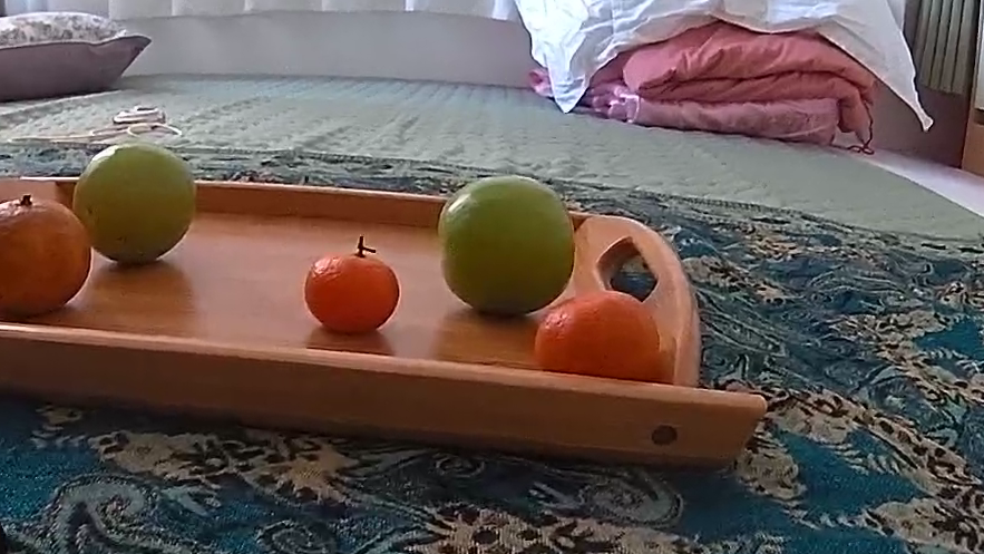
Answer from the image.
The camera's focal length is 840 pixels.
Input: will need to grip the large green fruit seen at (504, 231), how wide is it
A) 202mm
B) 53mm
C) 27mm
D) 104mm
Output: B) 53mm
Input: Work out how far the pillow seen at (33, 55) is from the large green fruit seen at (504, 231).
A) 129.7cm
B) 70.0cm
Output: A) 129.7cm
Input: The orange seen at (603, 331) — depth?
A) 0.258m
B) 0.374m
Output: A) 0.258m
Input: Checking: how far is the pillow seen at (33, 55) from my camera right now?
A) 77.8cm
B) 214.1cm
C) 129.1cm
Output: C) 129.1cm
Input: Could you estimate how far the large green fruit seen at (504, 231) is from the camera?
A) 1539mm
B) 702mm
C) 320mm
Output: C) 320mm
